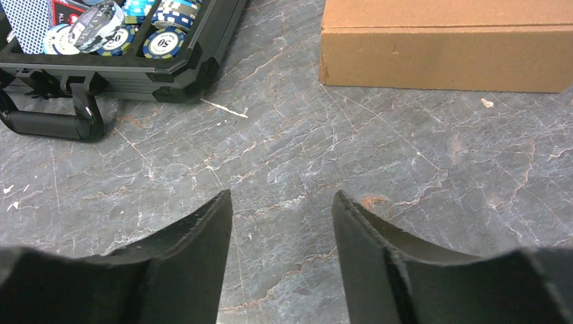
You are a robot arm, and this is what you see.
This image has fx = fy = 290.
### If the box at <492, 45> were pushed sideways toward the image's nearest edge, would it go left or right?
Right

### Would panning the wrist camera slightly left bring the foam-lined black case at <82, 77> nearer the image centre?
Yes

